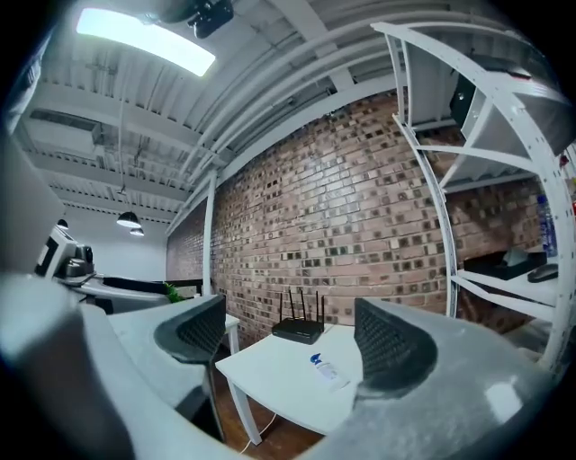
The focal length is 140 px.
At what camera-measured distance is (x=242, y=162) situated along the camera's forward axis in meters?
1.610

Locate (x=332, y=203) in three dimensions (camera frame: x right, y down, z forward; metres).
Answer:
(0.284, -0.182, 0.844)

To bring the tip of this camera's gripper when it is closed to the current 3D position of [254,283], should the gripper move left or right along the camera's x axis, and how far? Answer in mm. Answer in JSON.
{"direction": "left", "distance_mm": 302}

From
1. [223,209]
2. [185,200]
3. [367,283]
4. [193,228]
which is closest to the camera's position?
[367,283]

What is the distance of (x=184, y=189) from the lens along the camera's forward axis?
277.7 cm

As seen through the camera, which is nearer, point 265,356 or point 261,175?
point 265,356

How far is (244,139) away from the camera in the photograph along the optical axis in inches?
71.96

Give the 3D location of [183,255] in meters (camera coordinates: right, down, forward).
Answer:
(-2.496, 0.570, 2.730)

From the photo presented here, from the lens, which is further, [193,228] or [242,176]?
[193,228]

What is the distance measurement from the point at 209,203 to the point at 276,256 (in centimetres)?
127.7

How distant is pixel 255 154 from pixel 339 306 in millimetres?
1708

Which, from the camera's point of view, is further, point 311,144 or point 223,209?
point 223,209

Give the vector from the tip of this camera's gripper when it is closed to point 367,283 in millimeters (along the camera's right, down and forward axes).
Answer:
(438, 230, 547)

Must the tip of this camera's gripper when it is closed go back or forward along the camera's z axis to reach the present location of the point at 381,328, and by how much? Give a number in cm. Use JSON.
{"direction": "back", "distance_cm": 5.4}

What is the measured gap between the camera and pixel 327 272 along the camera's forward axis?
801mm

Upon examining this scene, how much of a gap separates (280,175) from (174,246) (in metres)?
4.484

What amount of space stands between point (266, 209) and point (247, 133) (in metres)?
1.464

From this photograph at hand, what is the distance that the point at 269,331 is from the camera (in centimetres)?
98.3

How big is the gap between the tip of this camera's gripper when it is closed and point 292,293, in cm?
90.5

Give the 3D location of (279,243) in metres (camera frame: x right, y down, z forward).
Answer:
(-0.071, 0.090, 1.056)

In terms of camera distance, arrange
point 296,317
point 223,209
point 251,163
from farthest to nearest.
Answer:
point 223,209 → point 251,163 → point 296,317

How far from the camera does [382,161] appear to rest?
2.227 feet

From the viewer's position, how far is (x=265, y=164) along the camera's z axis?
132.3cm

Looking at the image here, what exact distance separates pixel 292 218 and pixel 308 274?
41.9 centimetres

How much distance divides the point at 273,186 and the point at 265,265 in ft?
2.314

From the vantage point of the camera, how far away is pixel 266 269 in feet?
3.598

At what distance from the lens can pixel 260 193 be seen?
1.285 metres
